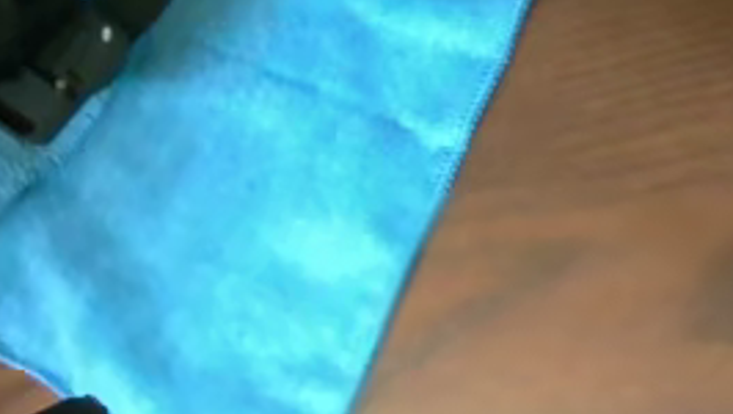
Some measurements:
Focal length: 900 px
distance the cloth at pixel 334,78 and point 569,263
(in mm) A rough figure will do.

113 millimetres

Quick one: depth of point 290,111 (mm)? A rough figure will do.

350 millimetres

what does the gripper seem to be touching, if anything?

the dark gripper part at the top left seems to be on or just over the cloth, but it's hard to tell if it's actually gripping it.

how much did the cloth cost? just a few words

can't tell from a photo

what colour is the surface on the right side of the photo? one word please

brown

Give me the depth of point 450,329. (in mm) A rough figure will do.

319 millimetres

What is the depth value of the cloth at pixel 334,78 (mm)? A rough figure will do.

345 millimetres

